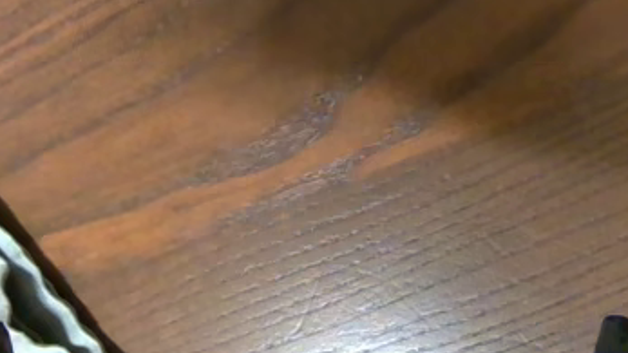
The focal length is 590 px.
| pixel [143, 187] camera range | 8 in |
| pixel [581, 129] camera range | 6 in |
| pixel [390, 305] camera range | 7 in |
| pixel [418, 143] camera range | 7 in |
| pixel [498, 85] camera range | 6 in |
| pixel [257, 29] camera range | 7 in |
